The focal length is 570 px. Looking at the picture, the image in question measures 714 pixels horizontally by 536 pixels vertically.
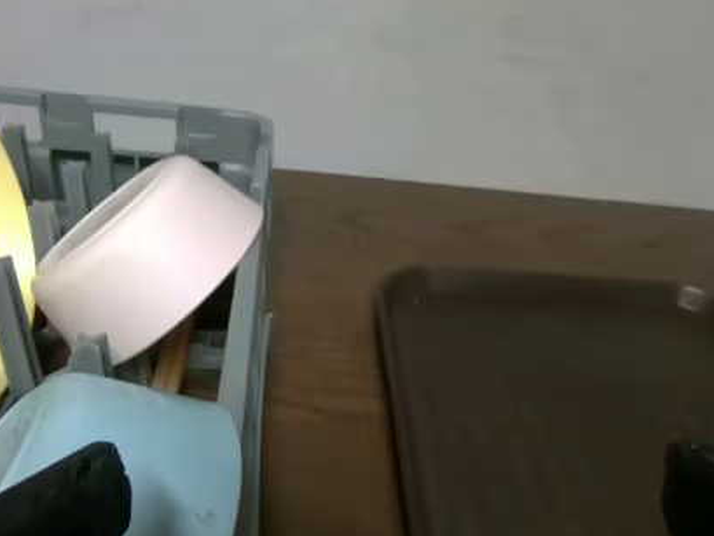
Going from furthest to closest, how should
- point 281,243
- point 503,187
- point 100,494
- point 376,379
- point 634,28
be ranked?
point 503,187
point 634,28
point 281,243
point 376,379
point 100,494

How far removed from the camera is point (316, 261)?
460 millimetres

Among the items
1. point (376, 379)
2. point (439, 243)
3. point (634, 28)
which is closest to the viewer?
point (376, 379)

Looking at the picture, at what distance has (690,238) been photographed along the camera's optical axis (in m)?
0.580

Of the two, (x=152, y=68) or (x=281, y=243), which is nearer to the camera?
(x=281, y=243)

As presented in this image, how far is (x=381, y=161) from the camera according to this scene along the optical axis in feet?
1.989

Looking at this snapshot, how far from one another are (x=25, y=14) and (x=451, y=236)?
1.417 feet

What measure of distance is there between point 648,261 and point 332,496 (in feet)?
1.319

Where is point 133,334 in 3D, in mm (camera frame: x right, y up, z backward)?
(-94, -28, -246)

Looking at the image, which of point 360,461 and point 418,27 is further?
point 418,27

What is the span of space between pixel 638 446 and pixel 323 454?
7.18 inches

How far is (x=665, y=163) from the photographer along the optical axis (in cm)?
61.9

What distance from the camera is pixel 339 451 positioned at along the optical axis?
0.299 metres

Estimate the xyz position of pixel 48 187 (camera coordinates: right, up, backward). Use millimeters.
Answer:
(-232, 61, -439)

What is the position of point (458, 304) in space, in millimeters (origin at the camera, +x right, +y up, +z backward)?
(76, -27, -422)

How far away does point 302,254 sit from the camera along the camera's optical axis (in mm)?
468

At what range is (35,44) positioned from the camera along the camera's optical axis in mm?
535

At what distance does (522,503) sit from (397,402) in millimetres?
88

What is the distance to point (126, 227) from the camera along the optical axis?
0.246m

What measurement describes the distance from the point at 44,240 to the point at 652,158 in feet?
1.951

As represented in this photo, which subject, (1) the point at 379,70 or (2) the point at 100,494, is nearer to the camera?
(2) the point at 100,494

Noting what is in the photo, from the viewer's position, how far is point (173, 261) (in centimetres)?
24.7
